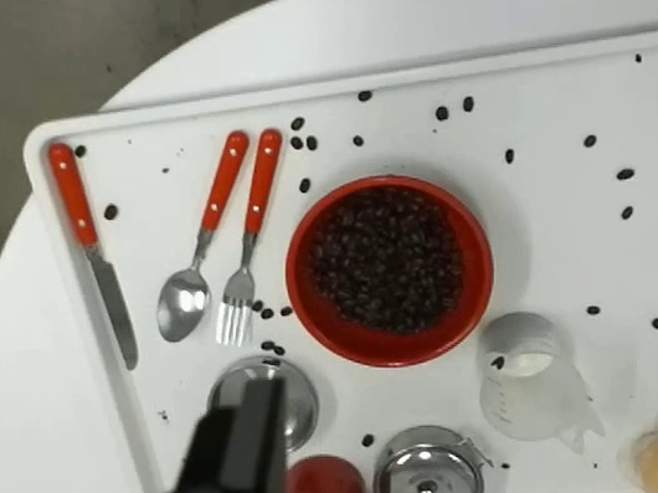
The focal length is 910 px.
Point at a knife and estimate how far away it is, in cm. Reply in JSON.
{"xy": [63, 163], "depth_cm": 74.1}
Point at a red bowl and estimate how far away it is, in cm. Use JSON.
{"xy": [378, 349], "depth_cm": 76.0}
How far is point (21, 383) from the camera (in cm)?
86.3
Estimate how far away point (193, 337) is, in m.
0.816
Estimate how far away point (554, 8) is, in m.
0.681
